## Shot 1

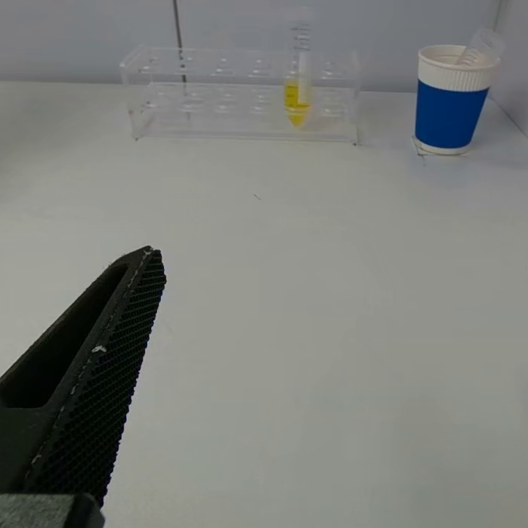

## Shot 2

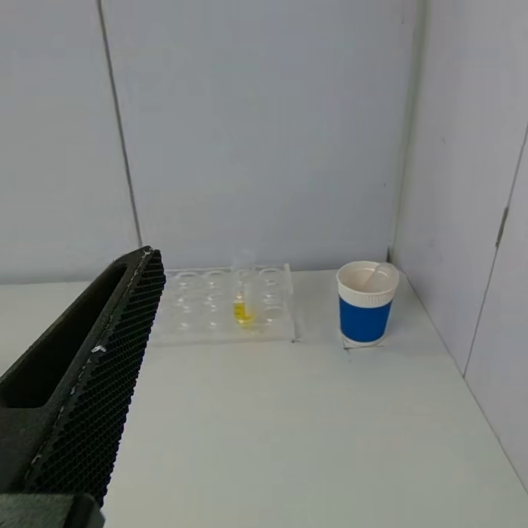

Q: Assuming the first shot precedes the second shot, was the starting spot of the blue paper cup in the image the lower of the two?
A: No
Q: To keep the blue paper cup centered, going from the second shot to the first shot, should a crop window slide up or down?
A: Up
